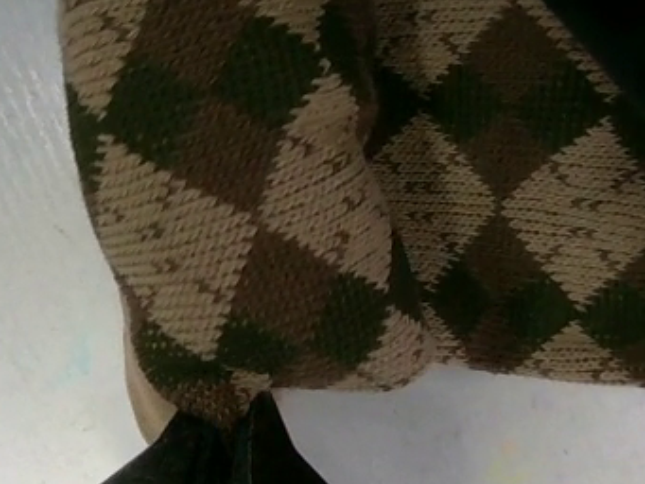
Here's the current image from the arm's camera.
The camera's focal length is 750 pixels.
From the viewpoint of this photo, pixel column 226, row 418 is 11.7 cm away.
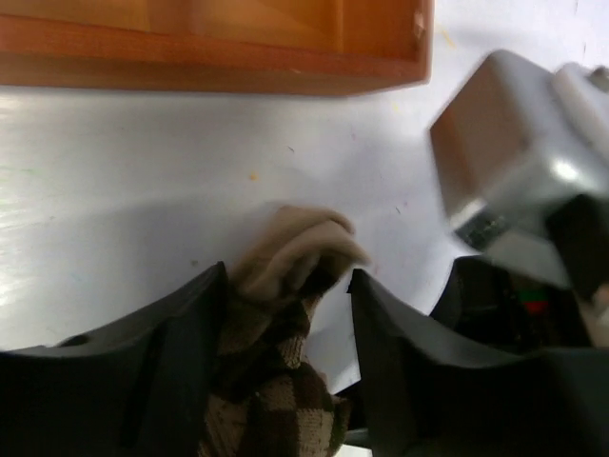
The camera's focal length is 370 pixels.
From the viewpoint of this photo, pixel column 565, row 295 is 9.6 cm away.
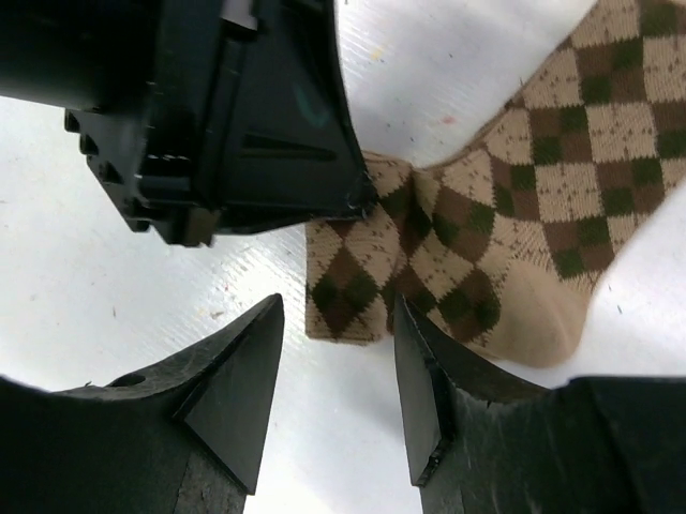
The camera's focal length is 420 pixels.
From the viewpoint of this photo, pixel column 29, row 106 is 23.2 cm away.
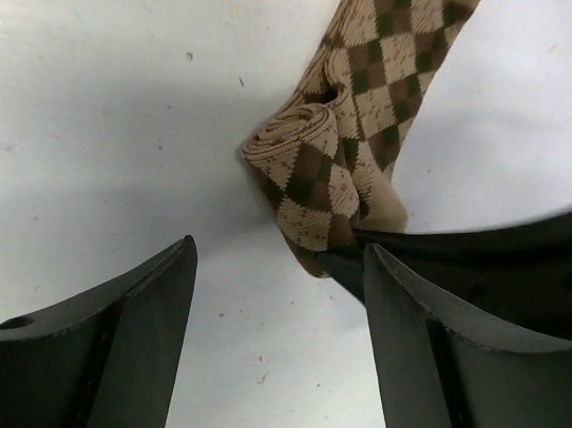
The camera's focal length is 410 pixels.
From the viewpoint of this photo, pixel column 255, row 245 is 21.7 cm away.
